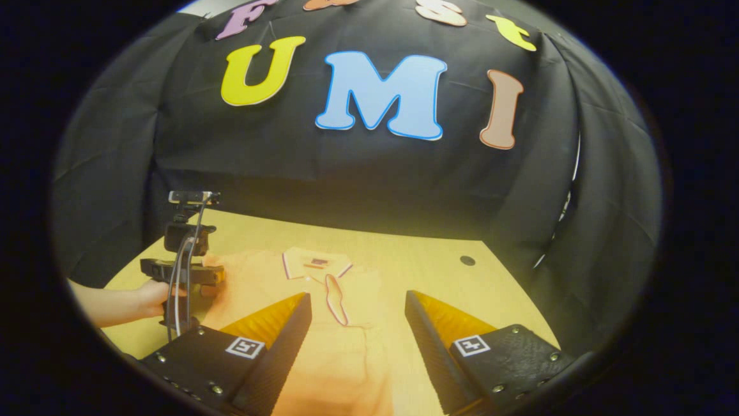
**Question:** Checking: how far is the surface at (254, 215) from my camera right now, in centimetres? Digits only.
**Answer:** 65.1

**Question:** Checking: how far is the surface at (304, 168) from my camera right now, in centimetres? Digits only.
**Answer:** 58.1

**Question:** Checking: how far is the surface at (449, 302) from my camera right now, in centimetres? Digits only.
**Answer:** 40.4

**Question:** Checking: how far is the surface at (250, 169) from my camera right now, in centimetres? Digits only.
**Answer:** 57.5

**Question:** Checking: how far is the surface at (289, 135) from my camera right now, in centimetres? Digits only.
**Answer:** 53.8

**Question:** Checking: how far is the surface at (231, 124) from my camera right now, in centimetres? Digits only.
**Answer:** 50.9

